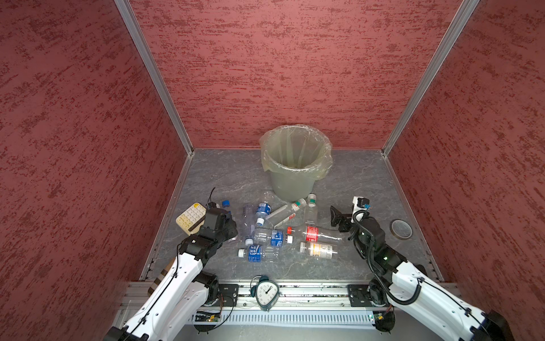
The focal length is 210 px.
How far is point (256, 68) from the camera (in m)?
0.884
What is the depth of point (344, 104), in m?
1.023
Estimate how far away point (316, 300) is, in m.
0.751
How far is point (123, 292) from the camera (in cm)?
76.2
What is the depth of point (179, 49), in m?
0.840
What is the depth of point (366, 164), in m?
1.170
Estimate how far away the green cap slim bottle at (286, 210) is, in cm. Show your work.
Endpoints: (268, 221), (305, 200)
Physical size ≈ 20.0 cm
Apparent size = sqrt((305 - 268)^2 + (221 - 200)^2) = 43 px
Depth = focal length * physical size / apparent size = 210 * 20.0 / 43 = 97.7 cm
